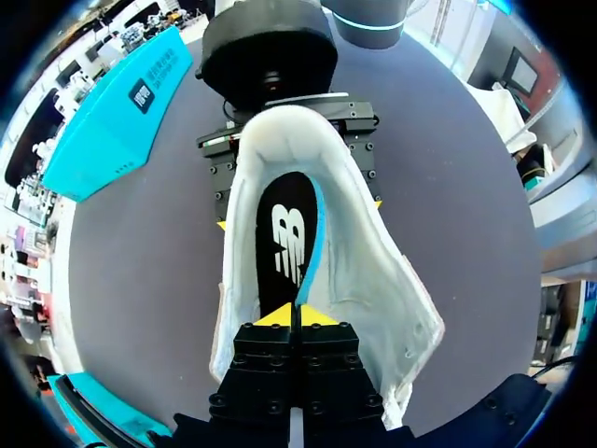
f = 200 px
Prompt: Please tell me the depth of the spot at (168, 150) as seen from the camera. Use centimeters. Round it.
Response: 23

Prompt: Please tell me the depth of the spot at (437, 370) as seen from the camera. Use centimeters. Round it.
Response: 13

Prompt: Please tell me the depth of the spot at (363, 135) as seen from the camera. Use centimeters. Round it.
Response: 12

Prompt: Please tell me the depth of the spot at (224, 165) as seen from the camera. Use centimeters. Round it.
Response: 14

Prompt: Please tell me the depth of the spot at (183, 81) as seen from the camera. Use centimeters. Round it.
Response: 29

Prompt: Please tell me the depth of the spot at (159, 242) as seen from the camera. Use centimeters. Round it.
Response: 19

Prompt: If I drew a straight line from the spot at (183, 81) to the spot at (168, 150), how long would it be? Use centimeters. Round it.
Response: 23

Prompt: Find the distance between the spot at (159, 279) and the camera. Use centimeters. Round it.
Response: 18

